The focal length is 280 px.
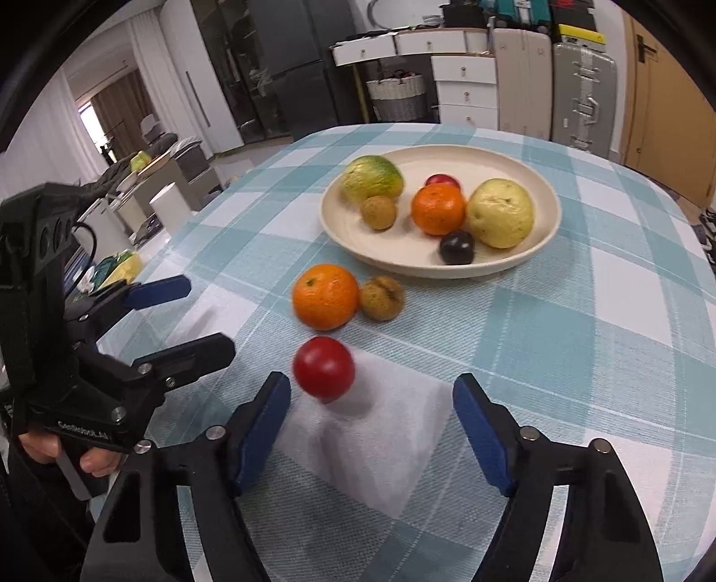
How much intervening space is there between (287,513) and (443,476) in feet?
0.275

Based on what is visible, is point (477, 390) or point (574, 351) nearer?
point (477, 390)

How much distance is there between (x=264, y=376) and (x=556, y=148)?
492 mm

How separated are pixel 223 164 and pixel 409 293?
3372mm

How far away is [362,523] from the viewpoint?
0.104 m

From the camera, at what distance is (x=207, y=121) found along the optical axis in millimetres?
2290

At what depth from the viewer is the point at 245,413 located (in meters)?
0.082

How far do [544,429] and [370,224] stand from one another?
0.191 metres

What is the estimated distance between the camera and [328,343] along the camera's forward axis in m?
0.138

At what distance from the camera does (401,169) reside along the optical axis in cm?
27.9

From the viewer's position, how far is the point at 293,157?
42.2 centimetres

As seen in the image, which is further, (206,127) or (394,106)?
(206,127)

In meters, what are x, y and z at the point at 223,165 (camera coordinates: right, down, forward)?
(-1.675, -1.637, 2.471)

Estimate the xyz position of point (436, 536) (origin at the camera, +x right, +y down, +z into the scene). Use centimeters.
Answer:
(3.0, 10.6, 9.3)

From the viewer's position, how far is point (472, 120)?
1297 mm

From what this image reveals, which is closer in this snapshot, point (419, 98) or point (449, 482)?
point (449, 482)

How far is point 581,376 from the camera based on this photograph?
12.3cm

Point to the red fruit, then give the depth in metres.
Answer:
(323, 367), 0.131 metres
